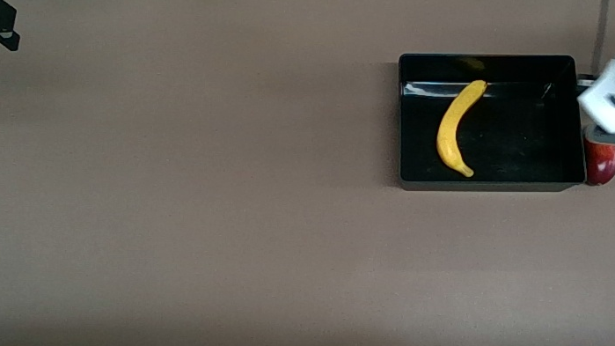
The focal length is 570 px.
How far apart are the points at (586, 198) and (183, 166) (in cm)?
76.2
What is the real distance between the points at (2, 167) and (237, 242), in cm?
48.2
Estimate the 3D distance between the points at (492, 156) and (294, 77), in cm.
41.9
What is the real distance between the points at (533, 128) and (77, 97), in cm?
90.0
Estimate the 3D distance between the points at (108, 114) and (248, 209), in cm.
34.4
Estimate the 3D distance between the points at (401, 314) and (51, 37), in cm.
89.9
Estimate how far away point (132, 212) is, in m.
1.062
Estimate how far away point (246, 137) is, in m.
1.111
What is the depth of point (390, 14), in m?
1.193
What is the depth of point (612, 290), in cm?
101.6
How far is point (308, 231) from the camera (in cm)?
105.1
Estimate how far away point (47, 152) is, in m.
1.101
